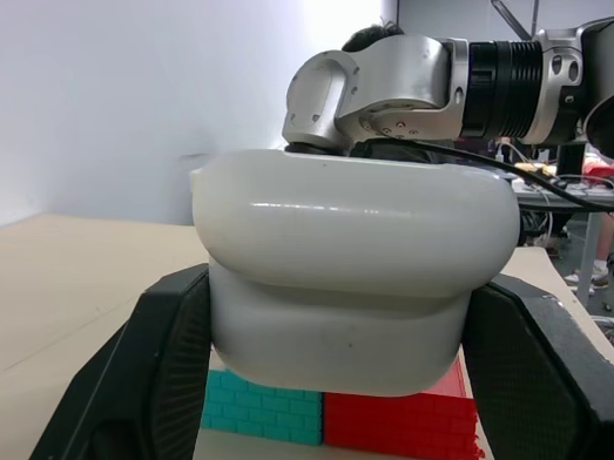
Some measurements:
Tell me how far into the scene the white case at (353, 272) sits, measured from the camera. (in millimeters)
75
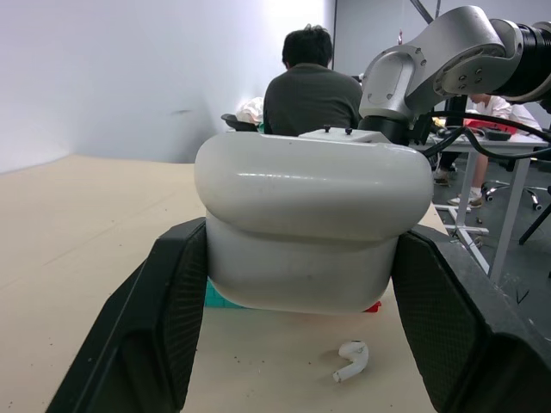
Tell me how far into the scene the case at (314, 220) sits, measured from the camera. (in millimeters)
75
